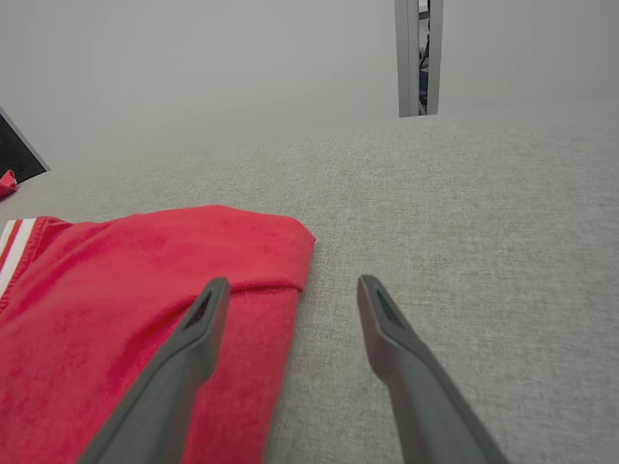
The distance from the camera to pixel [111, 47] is 626 mm.
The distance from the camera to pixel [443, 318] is 134 mm.
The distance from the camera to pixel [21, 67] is 698 mm.
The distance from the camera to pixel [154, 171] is 345 mm.
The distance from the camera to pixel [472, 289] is 142 mm.
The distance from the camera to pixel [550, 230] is 160 mm.
